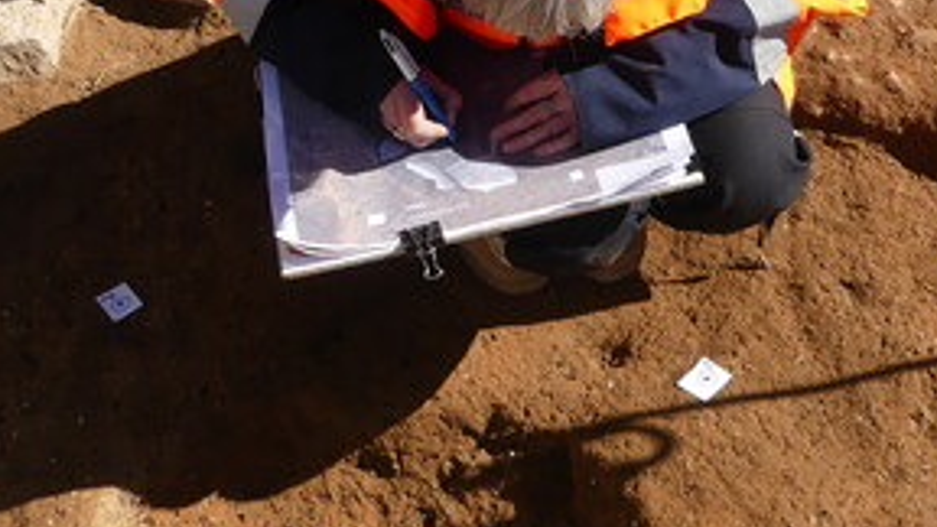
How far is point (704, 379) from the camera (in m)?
3.078
